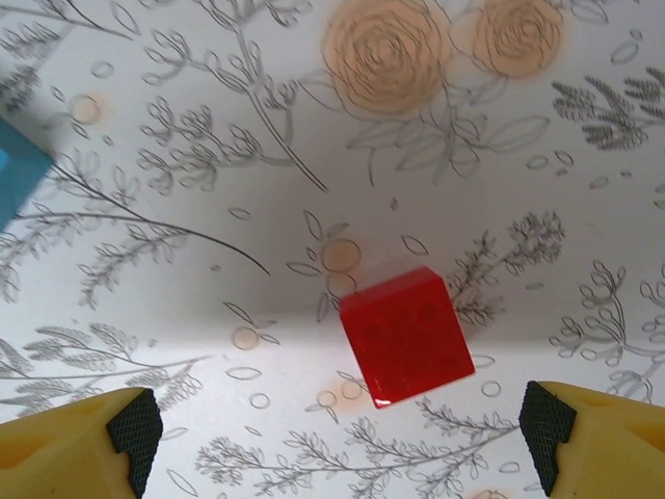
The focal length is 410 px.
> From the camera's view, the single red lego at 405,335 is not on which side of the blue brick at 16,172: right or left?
left
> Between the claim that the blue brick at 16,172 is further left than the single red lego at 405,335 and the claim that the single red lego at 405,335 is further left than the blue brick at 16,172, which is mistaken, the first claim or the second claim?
the second claim
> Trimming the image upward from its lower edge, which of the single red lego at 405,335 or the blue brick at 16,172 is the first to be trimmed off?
the single red lego
